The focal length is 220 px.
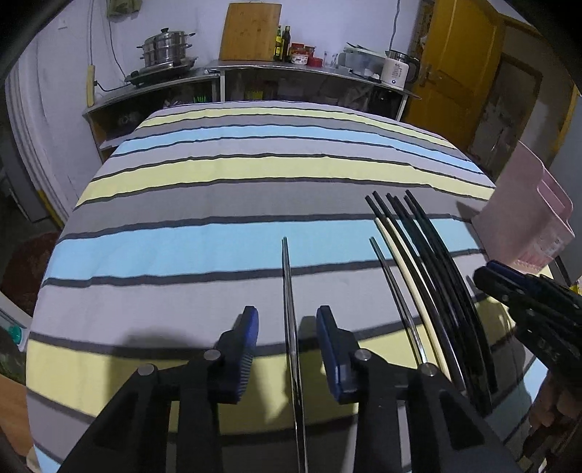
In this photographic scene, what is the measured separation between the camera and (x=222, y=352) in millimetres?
81

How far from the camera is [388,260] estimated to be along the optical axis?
168 mm

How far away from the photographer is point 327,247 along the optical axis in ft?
0.55

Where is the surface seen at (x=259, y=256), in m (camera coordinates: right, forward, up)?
(-0.020, 0.157, -0.001)

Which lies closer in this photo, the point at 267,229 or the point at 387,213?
the point at 267,229

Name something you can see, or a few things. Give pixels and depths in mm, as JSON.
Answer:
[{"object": "kitchen counter", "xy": [262, 63], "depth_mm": 807}]

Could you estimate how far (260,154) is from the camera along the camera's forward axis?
9.39 inches

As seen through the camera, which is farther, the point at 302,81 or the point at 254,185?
the point at 302,81

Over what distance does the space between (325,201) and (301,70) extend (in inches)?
39.21

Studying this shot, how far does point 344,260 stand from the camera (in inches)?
6.43

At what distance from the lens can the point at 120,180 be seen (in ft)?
0.64

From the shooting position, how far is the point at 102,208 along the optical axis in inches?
6.59

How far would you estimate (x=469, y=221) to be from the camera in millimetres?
223

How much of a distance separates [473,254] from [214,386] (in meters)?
0.27

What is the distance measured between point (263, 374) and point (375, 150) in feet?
1.04

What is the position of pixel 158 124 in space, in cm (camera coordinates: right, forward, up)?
(-22.7, 29.4, 22.7)

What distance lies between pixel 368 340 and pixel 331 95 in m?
1.52

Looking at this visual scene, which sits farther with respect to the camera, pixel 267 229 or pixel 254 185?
pixel 254 185
